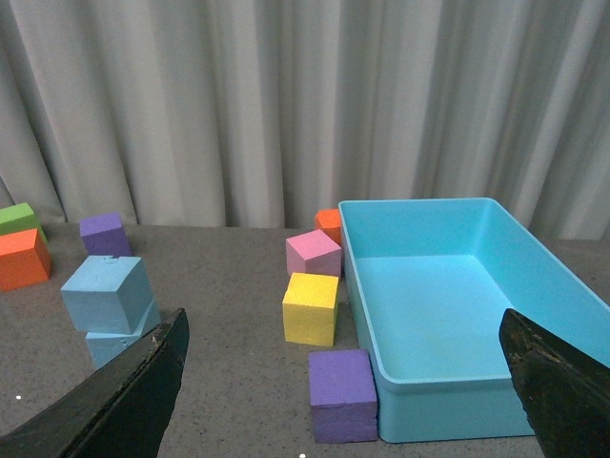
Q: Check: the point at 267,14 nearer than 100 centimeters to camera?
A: Yes.
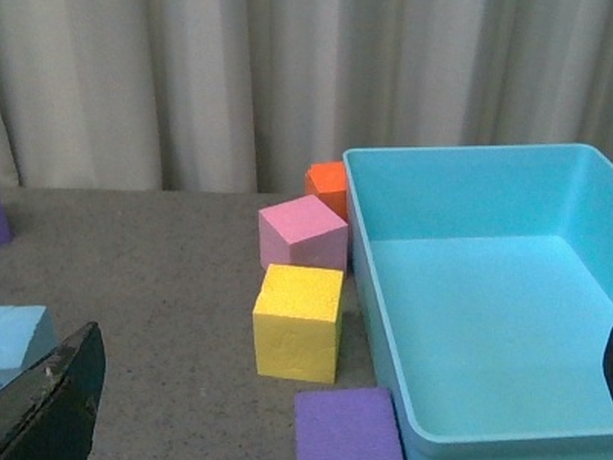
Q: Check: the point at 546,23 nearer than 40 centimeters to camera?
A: No.
